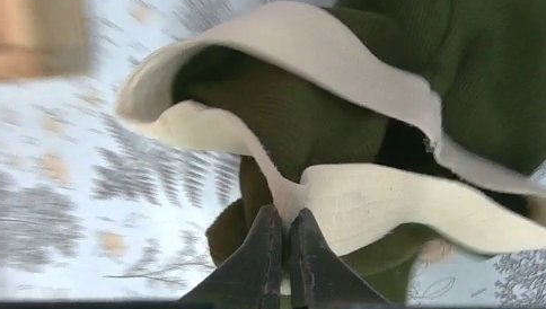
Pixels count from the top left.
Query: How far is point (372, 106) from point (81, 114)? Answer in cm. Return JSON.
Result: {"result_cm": 20.0}
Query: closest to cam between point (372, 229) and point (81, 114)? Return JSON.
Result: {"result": "point (372, 229)"}
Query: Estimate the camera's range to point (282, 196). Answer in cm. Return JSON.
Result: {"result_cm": 15.1}
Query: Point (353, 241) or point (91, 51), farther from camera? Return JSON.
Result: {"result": "point (91, 51)"}
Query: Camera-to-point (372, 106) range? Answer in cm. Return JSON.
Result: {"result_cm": 16.0}
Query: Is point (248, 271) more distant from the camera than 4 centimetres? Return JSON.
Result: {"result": true}
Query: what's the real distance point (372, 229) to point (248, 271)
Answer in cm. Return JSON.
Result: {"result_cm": 9.1}
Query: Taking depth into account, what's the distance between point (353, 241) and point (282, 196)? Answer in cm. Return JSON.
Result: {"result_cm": 3.9}
